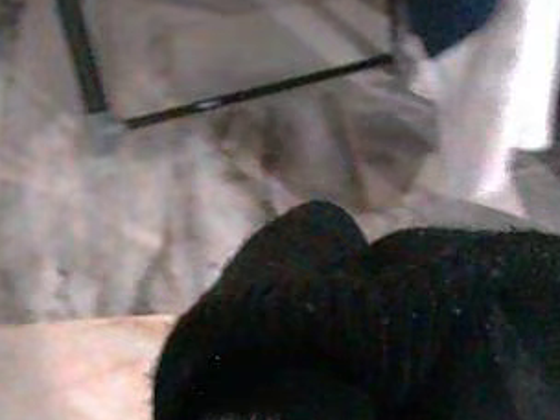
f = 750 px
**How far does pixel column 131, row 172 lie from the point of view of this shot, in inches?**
~45.5 inches.

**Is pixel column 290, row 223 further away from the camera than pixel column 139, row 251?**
No.

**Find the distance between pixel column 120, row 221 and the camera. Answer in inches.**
~42.6 inches.

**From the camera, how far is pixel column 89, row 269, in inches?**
~40.1 inches.

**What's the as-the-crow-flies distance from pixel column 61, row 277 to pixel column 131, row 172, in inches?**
~8.6 inches.

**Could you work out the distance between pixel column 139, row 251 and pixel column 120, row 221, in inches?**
~2.6 inches.

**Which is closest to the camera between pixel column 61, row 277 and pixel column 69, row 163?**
Pixel column 61, row 277.

